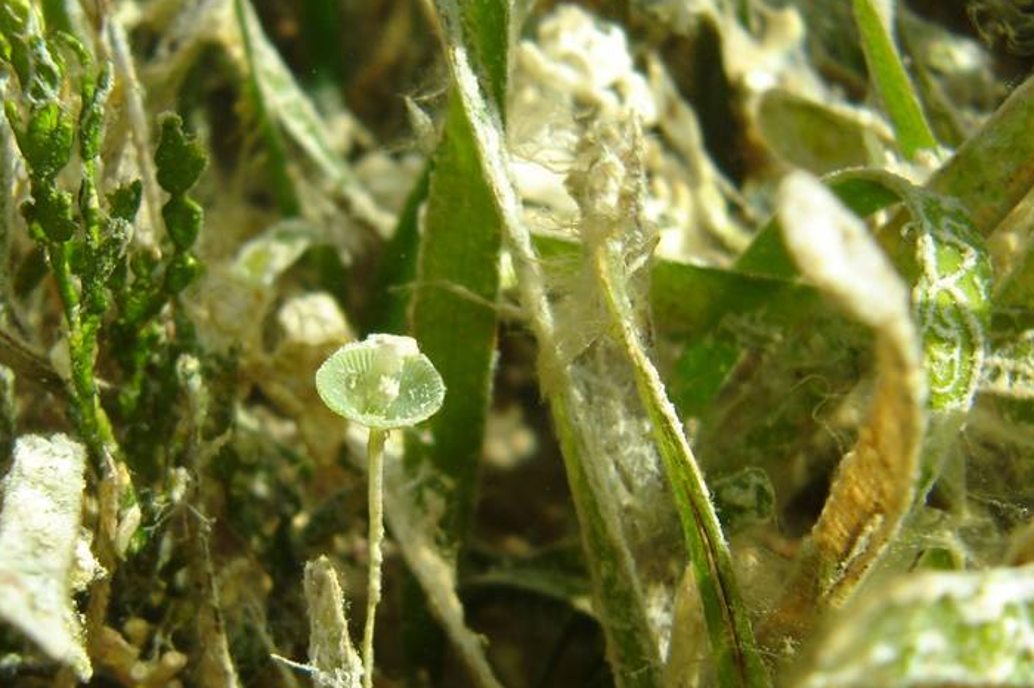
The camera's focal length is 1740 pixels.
The underwater plant stem near (x=371, y=573) lies at roughly 10.7 cm from the camera.
The camera sees the cup-shaped algal cap near (x=381, y=383) at a depth of 10.3 cm.
